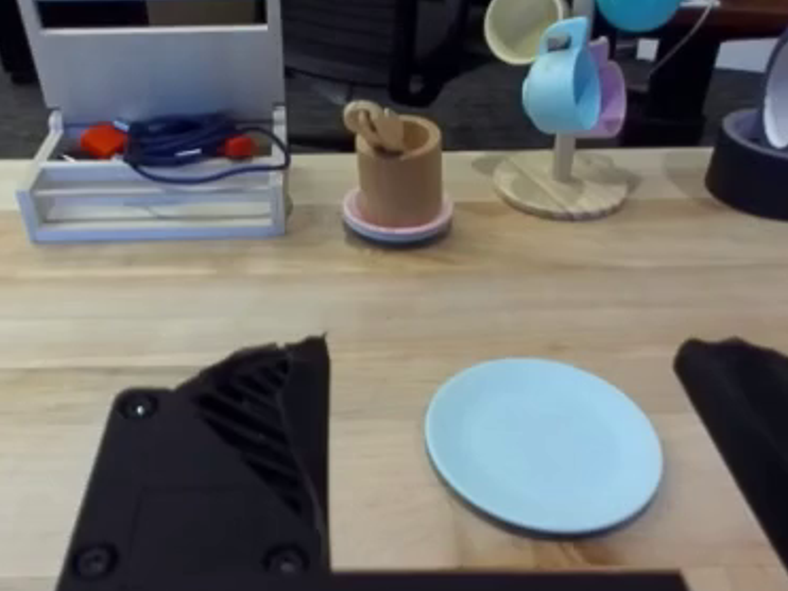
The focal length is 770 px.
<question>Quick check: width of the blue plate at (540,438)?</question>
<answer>11.3 cm</answer>
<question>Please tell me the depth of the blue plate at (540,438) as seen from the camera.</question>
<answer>39.1 cm</answer>
